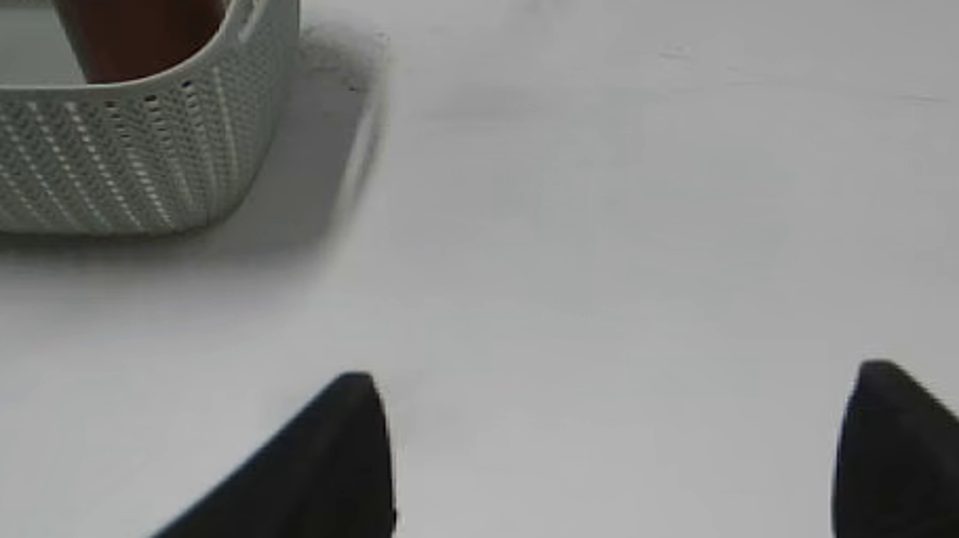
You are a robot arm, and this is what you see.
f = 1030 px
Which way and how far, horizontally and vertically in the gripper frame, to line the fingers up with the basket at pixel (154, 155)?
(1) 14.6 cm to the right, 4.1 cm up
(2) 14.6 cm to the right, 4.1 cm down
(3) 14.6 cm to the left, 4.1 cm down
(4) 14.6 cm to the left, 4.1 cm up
(3)
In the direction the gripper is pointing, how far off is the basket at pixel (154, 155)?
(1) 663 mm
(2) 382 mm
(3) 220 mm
(3)
